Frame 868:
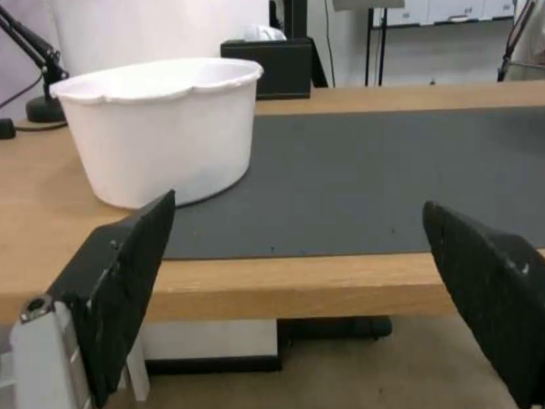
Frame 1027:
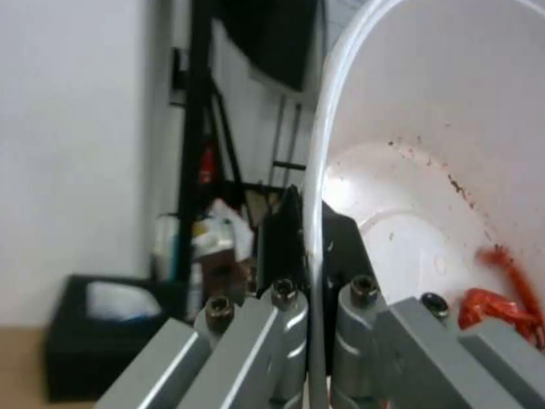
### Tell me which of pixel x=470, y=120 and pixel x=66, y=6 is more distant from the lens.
Farther: pixel x=66, y=6

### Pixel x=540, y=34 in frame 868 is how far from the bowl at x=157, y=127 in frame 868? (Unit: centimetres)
About 227.7 centimeters.

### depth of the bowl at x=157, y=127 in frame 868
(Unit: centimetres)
The bowl at x=157, y=127 in frame 868 sits about 29.8 centimeters away.

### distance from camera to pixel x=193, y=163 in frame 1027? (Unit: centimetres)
Around 73.2 centimeters.

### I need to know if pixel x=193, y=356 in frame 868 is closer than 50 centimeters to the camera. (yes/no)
No.

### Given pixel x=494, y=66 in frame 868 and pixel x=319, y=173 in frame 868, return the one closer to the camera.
Pixel x=319, y=173 in frame 868 is closer.

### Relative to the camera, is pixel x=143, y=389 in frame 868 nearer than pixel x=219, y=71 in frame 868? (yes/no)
No.

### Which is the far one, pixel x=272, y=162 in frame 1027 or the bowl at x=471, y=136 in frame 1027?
Pixel x=272, y=162 in frame 1027, by depth.

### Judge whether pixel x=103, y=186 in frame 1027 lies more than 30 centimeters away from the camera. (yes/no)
Yes.

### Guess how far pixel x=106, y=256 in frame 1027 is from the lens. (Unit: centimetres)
Looks like 56.3 centimeters.

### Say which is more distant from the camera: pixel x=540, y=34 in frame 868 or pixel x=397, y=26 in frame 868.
Pixel x=397, y=26 in frame 868 is the farther one.

